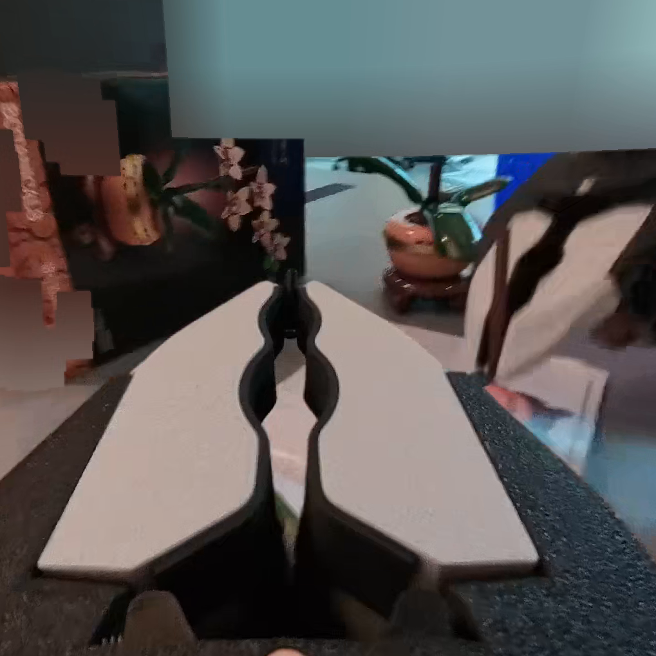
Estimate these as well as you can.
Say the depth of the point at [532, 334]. Its depth is about 8.4 in.
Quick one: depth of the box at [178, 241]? The depth is 15.2 in.
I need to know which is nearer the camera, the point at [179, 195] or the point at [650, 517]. The point at [650, 517] is the nearer one.
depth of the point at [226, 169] I'd say 15.8 in.
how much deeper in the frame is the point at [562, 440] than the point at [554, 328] Around 3.5 in deeper.
